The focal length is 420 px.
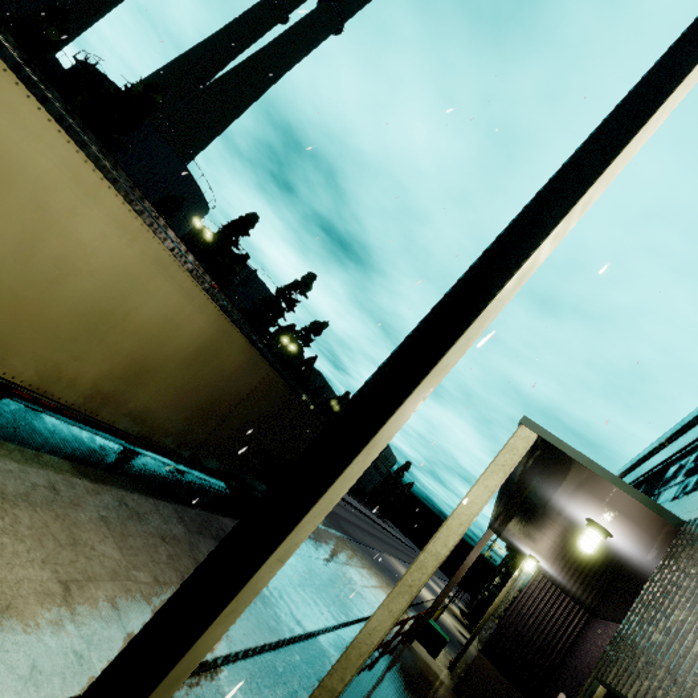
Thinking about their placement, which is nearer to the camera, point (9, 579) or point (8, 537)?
point (9, 579)

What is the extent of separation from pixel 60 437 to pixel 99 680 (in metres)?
7.28

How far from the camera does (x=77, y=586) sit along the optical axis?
481 centimetres

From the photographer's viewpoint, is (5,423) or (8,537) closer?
(8,537)

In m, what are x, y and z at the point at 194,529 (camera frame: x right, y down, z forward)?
(-3.19, 3.68, 8.79)

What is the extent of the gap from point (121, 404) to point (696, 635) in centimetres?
705

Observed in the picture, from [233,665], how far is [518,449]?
5.29 m

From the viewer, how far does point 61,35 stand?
27.6m

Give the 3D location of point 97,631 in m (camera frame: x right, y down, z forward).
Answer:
(-2.65, 2.96, 4.52)

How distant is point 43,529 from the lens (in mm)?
5101

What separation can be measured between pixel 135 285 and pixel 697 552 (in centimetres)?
690

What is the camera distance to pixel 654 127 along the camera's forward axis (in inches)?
82.7

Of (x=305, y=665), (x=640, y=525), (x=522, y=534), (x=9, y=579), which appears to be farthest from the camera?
(x=522, y=534)

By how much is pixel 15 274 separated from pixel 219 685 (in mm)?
5805

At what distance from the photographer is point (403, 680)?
36.8 feet

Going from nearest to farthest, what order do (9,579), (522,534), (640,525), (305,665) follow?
(9,579), (640,525), (305,665), (522,534)

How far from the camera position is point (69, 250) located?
476 cm

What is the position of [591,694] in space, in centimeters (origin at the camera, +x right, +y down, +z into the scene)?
(226, 322, 415)

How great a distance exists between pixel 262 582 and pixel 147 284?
517 cm

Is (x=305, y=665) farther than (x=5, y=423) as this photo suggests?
Yes

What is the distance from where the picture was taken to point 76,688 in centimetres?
380

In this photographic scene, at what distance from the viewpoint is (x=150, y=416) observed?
23.6 ft

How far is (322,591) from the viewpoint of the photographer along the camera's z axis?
12.7 m
